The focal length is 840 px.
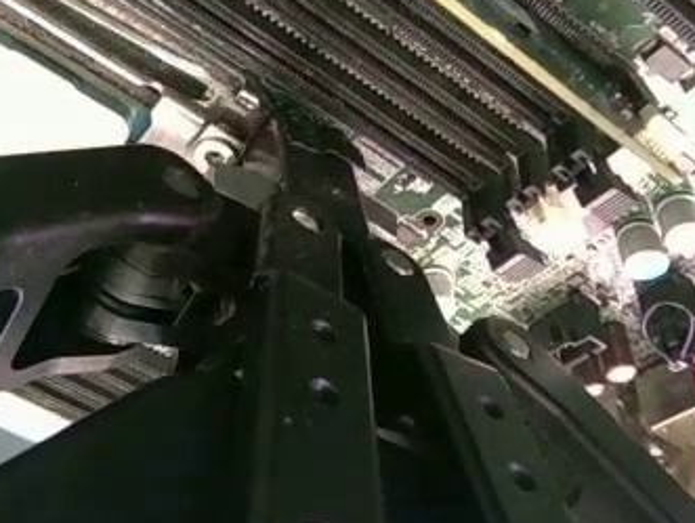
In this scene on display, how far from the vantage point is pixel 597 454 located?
10.5 cm

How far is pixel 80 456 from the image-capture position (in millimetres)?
70

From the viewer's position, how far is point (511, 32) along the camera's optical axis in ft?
0.431

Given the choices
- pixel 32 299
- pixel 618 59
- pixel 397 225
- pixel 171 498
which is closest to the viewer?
pixel 171 498

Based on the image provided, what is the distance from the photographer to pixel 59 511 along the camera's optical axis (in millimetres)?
64

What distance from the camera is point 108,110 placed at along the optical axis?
0.473 ft

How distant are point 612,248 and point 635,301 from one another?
1.7cm

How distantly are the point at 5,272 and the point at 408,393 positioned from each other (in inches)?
1.88

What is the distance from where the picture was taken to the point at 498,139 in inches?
5.97

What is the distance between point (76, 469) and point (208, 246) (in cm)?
4.9

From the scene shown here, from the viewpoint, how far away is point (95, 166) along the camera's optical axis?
0.335 ft

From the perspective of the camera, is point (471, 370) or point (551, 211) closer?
point (471, 370)

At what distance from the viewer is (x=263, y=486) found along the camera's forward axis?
6.8 centimetres

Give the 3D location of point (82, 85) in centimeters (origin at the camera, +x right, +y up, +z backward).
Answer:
(-4.7, 3.1, -14.2)

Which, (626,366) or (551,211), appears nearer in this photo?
(551,211)

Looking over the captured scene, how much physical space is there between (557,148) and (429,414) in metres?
0.069

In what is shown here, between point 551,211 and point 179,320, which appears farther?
point 551,211

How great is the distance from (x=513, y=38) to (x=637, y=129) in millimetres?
23

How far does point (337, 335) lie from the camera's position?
92 millimetres

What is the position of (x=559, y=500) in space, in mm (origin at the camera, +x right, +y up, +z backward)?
(20, -23, -86)

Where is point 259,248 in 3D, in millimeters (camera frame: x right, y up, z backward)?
(-12, 2, -111)

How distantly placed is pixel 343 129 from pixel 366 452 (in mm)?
89

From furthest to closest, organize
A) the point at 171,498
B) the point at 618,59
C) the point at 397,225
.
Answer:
1. the point at 397,225
2. the point at 618,59
3. the point at 171,498
